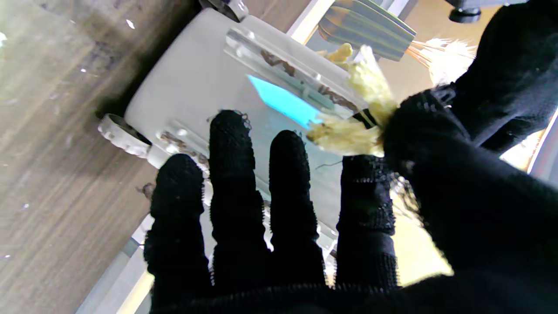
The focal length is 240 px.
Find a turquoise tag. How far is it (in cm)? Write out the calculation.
Pixel: (283, 102)
Edge pixels: (277, 110), (288, 91)
Span in pixels = √((288 − 277)² + (110 − 91)²) = 22 px
True span ≈ 2.1 cm
Depth = focal length × true span / span in pixels = 240 × 2.1 / 22 = 22.9 cm
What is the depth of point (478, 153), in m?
0.06
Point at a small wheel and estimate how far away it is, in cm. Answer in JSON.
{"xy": [120, 135], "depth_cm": 22.7}
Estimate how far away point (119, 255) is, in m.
0.46
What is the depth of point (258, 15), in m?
0.37
